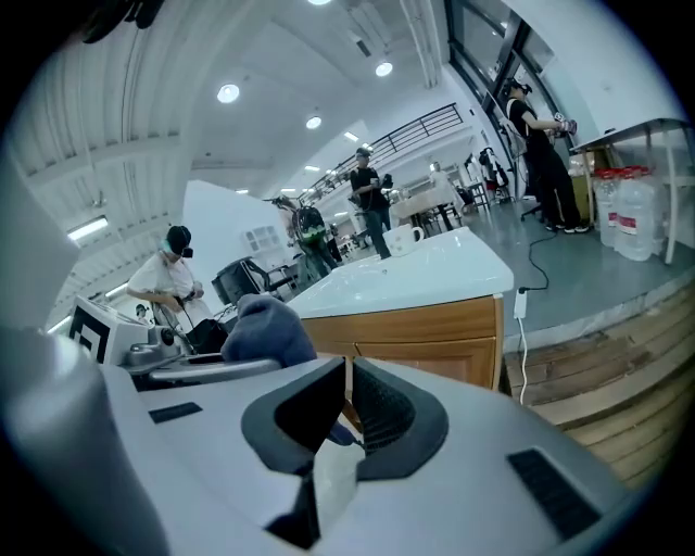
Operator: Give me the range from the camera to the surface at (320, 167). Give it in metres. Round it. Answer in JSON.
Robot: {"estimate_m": 5.4}
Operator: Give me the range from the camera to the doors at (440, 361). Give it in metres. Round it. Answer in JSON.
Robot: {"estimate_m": 0.3}
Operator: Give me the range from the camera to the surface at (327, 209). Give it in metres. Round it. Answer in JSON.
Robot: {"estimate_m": 6.0}
